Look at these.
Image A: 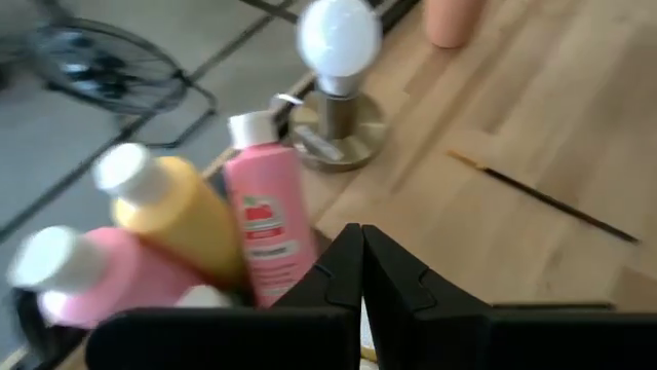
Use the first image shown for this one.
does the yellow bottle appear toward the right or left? left
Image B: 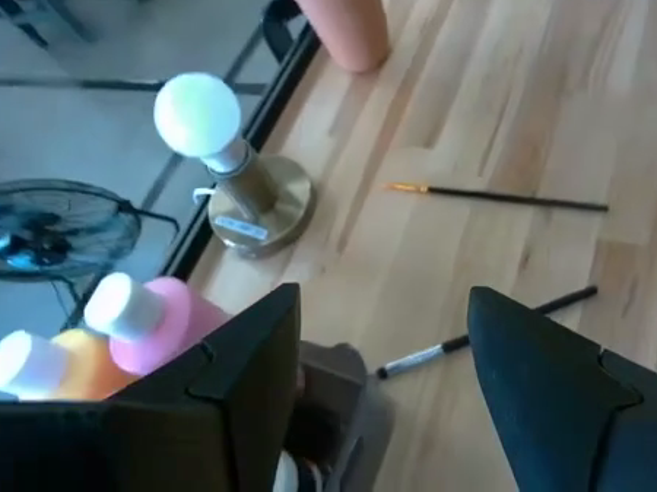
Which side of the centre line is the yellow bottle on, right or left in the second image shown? left
